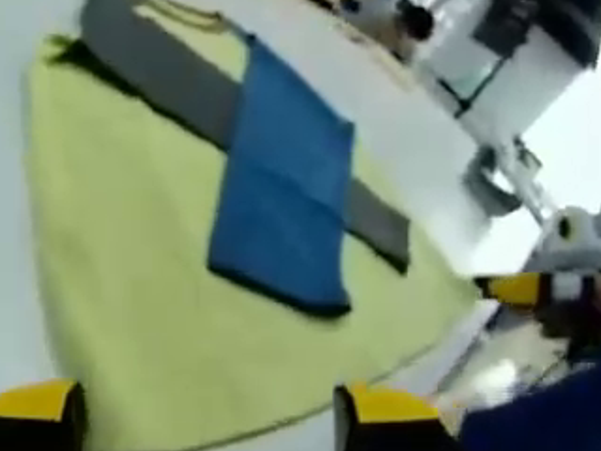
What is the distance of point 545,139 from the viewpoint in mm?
4379

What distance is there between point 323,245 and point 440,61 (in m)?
5.149

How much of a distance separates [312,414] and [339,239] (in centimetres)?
13.2

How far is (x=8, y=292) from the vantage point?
116mm

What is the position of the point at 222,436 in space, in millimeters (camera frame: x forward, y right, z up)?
(139, -26, -83)

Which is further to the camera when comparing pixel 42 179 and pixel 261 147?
pixel 261 147

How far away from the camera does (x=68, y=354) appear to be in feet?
0.389

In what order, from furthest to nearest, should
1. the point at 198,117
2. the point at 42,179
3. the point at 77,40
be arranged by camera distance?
the point at 198,117 > the point at 77,40 > the point at 42,179

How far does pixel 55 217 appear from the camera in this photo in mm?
146

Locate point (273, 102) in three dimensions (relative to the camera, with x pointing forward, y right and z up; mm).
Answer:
(362, -23, 115)

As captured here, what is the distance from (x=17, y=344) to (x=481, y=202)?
86.1cm

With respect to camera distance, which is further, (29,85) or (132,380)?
(29,85)

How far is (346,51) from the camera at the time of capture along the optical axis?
93.6 cm

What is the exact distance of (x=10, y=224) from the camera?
13.0 cm

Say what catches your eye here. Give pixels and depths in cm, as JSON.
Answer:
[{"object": "yellow-green T-shirt", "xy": [141, 307], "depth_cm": 15.1}, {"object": "blue sleeve", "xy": [284, 185], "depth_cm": 27.7}]

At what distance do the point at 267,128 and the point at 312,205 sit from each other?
3.17 inches

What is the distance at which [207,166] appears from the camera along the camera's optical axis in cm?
24.0

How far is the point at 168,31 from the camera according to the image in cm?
34.6
